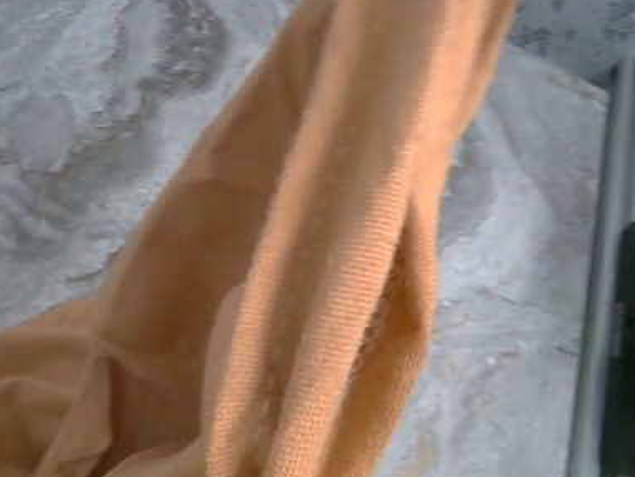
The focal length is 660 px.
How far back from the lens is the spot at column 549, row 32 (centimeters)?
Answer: The camera is 64.1 centimeters from the spot at column 549, row 32.
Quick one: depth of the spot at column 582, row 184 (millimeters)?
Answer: Its depth is about 507 millimeters.
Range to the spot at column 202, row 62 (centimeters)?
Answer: I'd estimate 44.8 centimeters.
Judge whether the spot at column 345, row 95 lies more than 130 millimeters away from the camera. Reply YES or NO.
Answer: NO
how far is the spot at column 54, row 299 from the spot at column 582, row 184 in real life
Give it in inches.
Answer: Straight line: 15.1 inches.
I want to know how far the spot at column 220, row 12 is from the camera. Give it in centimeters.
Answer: That's 48.5 centimeters.
